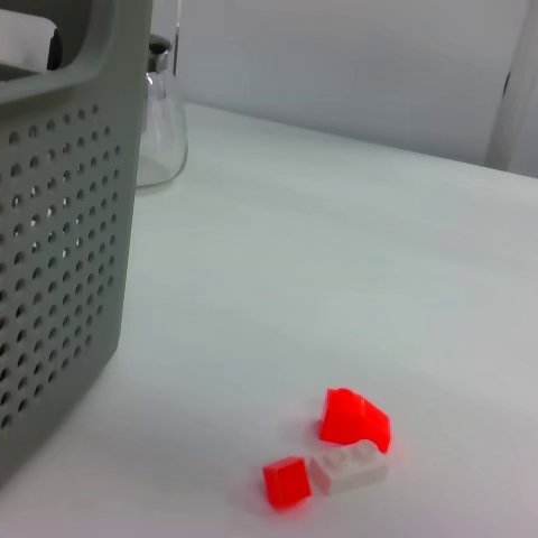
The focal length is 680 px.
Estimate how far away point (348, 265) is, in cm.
49.0
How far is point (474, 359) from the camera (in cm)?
39.7
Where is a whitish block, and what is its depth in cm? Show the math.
Location: (356, 465)
Opposite edges: (312, 479), (384, 457)
Size in the image = √((384 − 312)² + (479 − 457)²) = 75 px
Real size ≈ 3.4 cm
Depth = focal length × real size ÷ size in the image = 680 × 3.4 ÷ 75 = 30.8 cm
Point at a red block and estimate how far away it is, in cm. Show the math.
Location: (285, 476)
Opposite edges: (266, 487), (308, 478)
Size in the image = √((308 − 266)² + (487 − 478)²) = 43 px
Real size ≈ 1.8 cm
Depth = focal length × real size ÷ size in the image = 680 × 1.8 ÷ 43 = 28.5 cm
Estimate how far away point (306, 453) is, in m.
0.311
